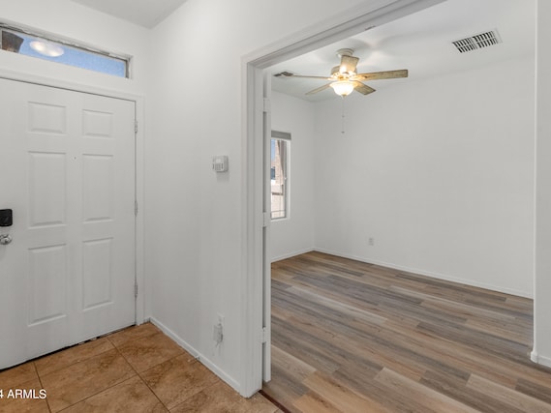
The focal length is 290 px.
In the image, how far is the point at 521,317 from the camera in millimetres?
2943

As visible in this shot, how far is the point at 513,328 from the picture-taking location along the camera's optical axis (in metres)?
2.74

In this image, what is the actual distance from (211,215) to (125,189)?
1.11 metres

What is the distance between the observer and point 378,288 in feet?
12.5

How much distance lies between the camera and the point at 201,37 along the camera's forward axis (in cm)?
221

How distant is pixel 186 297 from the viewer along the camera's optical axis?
8.09 ft

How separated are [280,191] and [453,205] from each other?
9.18 ft

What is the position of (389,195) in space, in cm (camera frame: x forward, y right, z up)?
(469, 185, 17)

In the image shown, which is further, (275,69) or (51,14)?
(275,69)

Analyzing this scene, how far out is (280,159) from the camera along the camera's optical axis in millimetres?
5395

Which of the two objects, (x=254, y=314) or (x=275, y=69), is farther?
(x=275, y=69)

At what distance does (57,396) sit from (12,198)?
4.61ft

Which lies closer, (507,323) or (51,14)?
(51,14)

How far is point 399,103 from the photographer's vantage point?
449cm

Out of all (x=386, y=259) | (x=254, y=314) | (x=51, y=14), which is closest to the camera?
(x=254, y=314)

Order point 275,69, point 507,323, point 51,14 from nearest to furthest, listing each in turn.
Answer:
point 51,14, point 507,323, point 275,69

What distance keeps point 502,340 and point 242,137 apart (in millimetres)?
2825

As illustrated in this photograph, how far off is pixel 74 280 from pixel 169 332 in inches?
35.7

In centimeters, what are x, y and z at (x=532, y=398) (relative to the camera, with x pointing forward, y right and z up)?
(184, 166, -124)

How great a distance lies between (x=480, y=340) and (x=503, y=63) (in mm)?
3246

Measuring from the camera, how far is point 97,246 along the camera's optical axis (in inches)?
104

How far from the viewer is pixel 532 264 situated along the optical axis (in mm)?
3459

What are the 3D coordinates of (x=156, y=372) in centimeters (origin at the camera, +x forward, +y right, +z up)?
(217, -86, -120)
